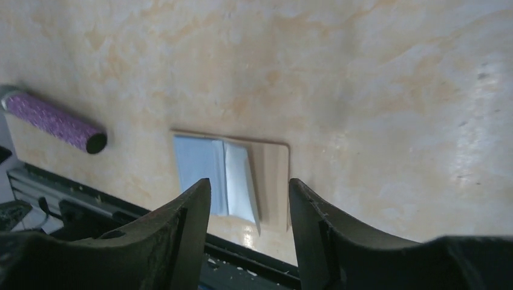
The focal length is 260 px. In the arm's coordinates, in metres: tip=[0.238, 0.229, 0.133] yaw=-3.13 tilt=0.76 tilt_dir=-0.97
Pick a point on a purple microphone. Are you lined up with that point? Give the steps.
Purple microphone: at (55, 121)
Spot straight below the gripper: (308, 140)
Error right in the image ~ -0.372 m
Error up in the image ~ -0.007 m, after correcting for the viewing angle (in raw pixels, the point is above the landing spot)
Image right, in the arm's axes = (cos(yaw), sin(yaw)) = (cos(-3.13), sin(-3.13)) = (-1.000, -0.012)
Image up, in the arm's axes = (-sin(yaw), cos(yaw)) = (0.012, -1.000)
Move = error right * image right + error up * image up = -0.372 * (-1.000, -0.012) + (-0.007) * (0.012, -1.000) = (0.372, 0.011) m
Goal = tip + move = (0.238, 0.229) + (0.372, 0.011) = (0.610, 0.240) m
Distance to move = sqrt(0.372**2 + 0.011**2) = 0.372 m
Lined up (within 0.02 m)? 0.372 >= 0.02, so no
